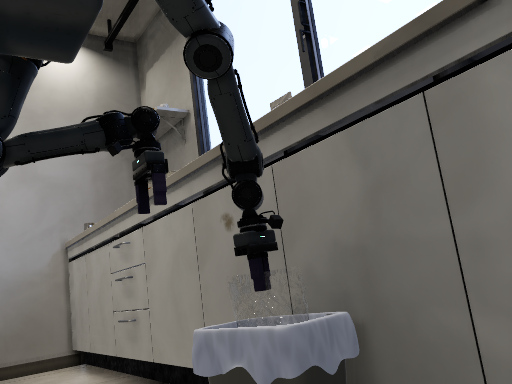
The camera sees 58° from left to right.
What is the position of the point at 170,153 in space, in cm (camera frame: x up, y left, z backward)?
(29.0, 64.3, -349.9)

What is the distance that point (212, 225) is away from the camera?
5.336 feet

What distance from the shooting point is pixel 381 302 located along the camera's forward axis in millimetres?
1012

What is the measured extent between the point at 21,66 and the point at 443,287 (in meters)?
1.03

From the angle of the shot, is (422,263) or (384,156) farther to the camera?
(384,156)

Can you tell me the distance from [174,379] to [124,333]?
45.1 centimetres

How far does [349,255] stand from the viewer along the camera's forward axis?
3.577 feet

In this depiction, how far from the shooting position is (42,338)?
10.365 feet

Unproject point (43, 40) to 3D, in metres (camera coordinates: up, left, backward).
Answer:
(0.299, 0.419, -0.917)

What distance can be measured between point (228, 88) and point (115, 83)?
10.612ft

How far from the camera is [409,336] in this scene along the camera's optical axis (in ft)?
3.12

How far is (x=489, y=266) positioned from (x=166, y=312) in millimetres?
1423

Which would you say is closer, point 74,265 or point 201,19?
point 201,19

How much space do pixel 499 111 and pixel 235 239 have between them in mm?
581

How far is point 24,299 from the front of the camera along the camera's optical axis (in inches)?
124.18

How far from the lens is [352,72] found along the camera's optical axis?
41.81 inches

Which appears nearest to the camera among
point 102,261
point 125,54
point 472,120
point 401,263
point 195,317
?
point 472,120

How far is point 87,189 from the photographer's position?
3566 millimetres

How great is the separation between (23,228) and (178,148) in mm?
1213

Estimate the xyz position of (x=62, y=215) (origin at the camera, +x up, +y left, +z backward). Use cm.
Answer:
(-17.3, 142.2, -341.9)

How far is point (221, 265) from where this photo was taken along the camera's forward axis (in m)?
1.57

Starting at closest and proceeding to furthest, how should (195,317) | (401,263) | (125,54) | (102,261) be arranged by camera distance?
(401,263), (195,317), (102,261), (125,54)

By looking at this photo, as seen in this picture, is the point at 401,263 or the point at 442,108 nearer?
the point at 442,108
